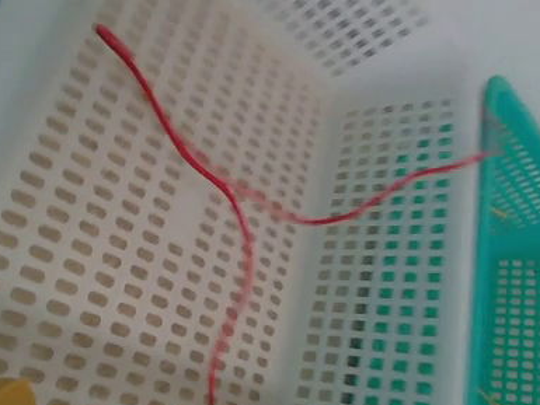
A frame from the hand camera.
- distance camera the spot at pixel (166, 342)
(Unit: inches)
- 10.9 in
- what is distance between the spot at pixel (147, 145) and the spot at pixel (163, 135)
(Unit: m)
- 0.012 m
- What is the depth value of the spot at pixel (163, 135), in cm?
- 29.6 cm
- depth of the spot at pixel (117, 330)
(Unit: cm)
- 25.9 cm
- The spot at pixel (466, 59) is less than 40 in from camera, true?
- yes
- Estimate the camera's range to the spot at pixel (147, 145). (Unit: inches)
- 11.3 in
